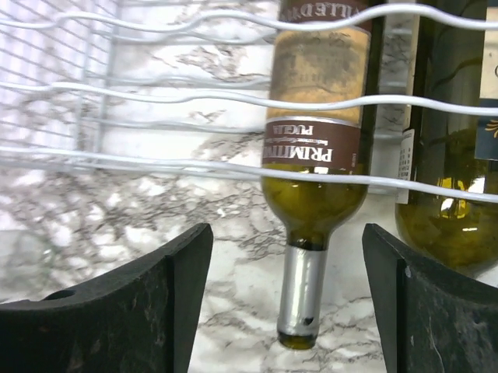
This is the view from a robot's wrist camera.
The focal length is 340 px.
1. Right or left: which way to slide the gripper toward the rack near x=50, y=47?
left
2. Distance between end-effector fingertips and the bottle near x=327, y=61? Give it in cm.
10.7
3. how far do the fingers have to go forward to get to the rack near x=50, y=47
Give it in cm.
25.7
